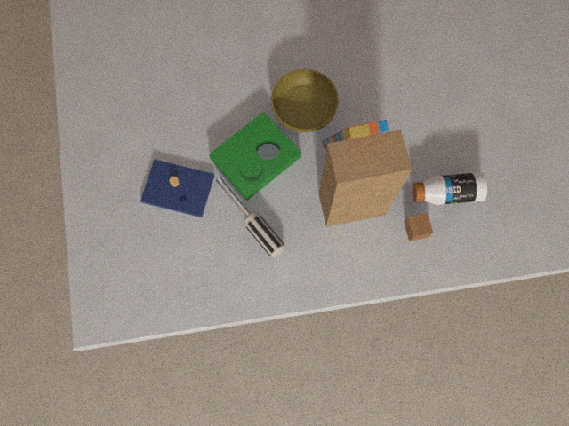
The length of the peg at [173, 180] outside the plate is 1.0 cm.
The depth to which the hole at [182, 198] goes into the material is 0.7 cm.
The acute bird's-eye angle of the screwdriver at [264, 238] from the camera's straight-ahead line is 39°.
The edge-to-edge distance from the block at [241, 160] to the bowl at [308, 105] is 0.7 cm.
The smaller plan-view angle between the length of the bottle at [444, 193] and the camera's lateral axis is 5°.
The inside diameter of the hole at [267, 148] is 3.6 cm.
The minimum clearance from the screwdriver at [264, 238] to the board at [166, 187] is 0.7 cm.
